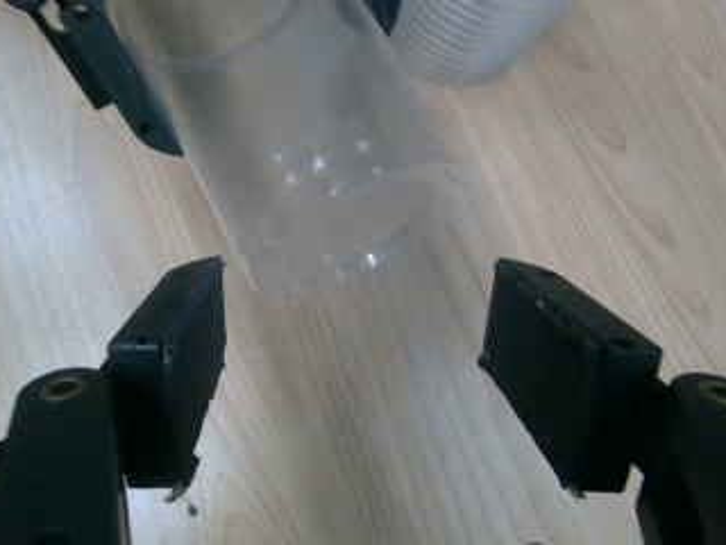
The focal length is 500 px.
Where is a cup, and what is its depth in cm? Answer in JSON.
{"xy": [296, 112], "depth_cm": 9.9}
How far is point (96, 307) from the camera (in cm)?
19.0
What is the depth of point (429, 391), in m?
0.201
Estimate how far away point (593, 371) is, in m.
0.069
